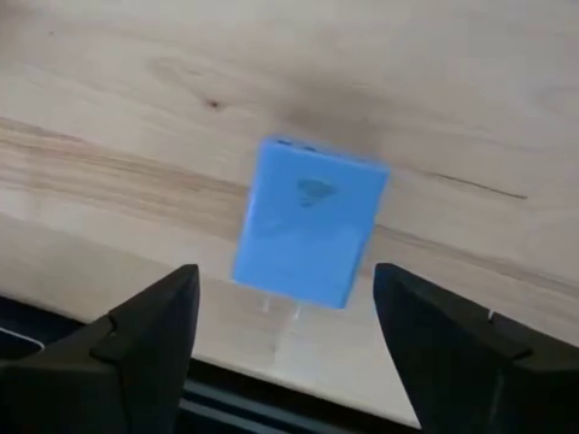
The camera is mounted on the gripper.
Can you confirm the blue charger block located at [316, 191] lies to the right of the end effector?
yes
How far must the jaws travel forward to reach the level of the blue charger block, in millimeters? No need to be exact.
31 mm
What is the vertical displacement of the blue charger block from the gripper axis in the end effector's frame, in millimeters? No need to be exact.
up by 17 mm
